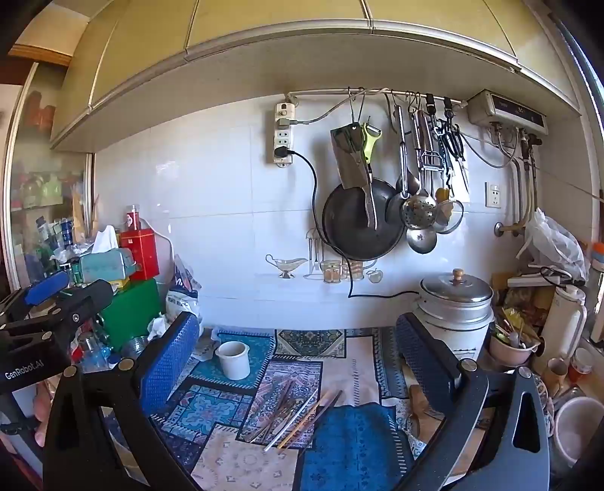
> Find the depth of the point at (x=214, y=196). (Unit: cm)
Looks like 73.2 cm.
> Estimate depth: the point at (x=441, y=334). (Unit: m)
The depth is 0.468 m.
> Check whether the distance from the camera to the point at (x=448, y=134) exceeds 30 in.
no
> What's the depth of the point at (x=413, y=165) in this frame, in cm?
Maybe 55.7 cm.
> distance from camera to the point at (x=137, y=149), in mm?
740 mm from the camera.
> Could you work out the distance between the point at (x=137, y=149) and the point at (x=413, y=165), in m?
1.013 m
